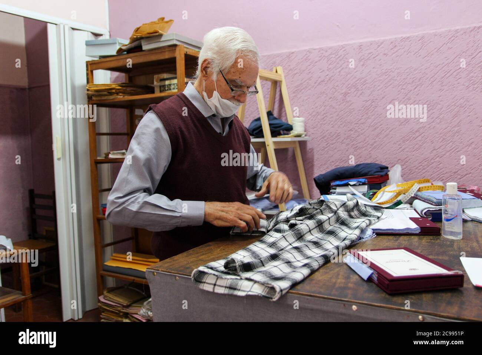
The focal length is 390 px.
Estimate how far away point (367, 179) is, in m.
2.104
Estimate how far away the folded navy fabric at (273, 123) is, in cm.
245.3
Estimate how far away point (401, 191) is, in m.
1.913
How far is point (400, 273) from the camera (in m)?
0.844
